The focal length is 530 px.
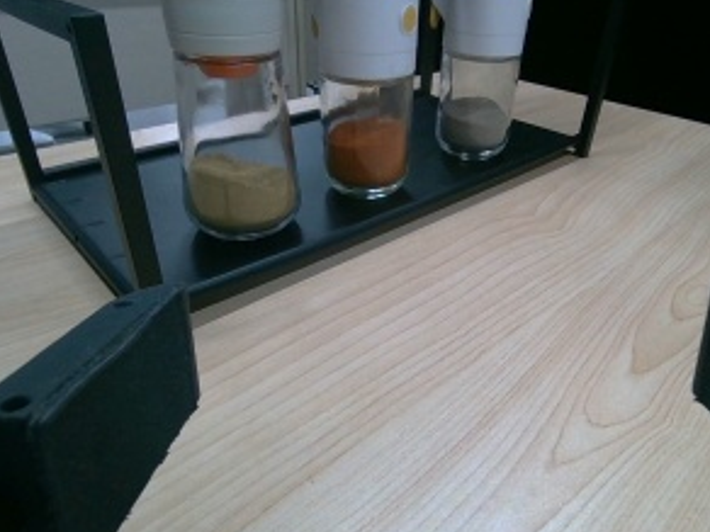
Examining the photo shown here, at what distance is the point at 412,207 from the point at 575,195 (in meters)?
0.139

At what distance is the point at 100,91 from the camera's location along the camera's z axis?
185 millimetres

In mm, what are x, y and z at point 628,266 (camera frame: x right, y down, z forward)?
(165, 0, 308)

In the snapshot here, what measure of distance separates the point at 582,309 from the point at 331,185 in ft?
0.607

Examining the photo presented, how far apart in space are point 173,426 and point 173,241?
0.235 meters

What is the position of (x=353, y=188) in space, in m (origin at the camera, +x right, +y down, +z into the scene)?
(0.000, -0.052, 0.354)

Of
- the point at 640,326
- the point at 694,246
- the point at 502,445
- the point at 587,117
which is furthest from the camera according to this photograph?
the point at 587,117

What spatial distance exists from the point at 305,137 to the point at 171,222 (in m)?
0.164

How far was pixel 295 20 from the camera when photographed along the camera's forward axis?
1687mm

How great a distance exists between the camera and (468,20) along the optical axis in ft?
1.199

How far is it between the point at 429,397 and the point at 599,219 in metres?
0.215

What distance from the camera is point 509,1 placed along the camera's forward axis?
0.357m

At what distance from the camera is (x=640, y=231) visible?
34.3 cm

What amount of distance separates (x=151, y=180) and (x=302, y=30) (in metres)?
1.516

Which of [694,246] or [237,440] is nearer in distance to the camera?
[237,440]

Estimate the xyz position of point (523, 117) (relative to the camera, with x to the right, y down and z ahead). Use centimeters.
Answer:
(18.1, -15.9, 55.5)

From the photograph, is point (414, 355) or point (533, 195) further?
point (533, 195)

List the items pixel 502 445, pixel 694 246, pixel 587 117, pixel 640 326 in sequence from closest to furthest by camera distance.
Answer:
pixel 502 445 < pixel 640 326 < pixel 694 246 < pixel 587 117

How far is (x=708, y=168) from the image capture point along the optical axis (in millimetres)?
442

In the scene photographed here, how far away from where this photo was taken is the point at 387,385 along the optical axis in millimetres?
226

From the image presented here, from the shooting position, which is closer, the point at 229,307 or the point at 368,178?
the point at 229,307

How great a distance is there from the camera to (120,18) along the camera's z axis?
4.695 ft

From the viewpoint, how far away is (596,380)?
0.744 feet
